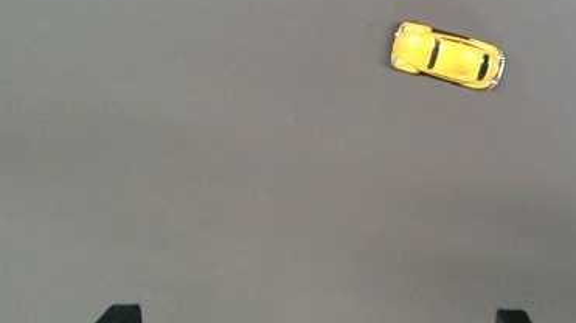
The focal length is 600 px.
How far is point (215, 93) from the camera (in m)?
0.61
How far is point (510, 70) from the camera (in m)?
0.61
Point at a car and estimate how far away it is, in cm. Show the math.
Location: (447, 55)
Opposite edges: (391, 43), (502, 69)
Apparent size = sqrt((502 - 391)^2 + (69 - 43)^2) = 114 px
Physical size: about 10.9 cm
Depth = focal length * physical size / apparent size = 600 * 10.9 / 114 = 57.4 cm
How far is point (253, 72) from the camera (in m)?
0.60
